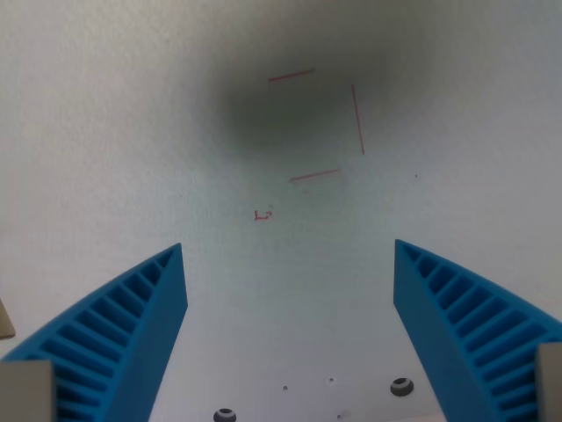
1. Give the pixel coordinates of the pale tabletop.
column 106, row 132
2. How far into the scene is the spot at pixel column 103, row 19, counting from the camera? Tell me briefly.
The spot at pixel column 103, row 19 appears at a camera distance of 0.324 meters.
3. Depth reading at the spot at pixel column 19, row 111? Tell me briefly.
The camera is separated from the spot at pixel column 19, row 111 by 0.345 meters.
